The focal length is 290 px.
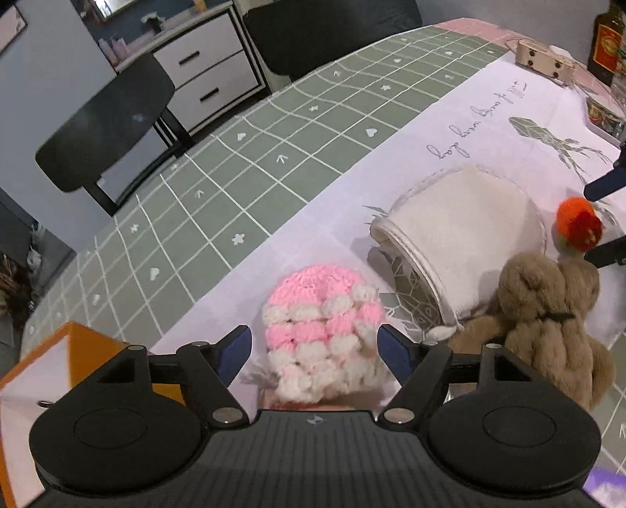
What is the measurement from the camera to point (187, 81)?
54.31 inches

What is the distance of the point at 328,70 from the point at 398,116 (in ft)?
0.601

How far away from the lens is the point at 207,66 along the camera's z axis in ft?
4.541

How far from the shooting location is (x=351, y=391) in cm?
15.5

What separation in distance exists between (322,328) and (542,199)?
0.239 metres

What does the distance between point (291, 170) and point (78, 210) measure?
5.772ft

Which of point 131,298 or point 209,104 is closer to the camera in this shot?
point 131,298

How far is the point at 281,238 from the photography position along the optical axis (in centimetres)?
26.1

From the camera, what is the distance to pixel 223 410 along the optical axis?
6.3cm

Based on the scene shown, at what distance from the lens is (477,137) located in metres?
0.269

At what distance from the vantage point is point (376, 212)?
25.1 cm

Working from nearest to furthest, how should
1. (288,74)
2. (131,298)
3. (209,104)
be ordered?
(131,298), (288,74), (209,104)

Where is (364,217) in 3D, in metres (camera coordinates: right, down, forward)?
(0.043, -0.038, 0.252)

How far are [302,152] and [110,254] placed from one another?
0.280m

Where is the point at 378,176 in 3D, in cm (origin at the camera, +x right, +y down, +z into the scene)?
(6.2, -8.1, 27.1)

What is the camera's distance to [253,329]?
22.5 cm

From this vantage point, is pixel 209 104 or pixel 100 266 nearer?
pixel 100 266

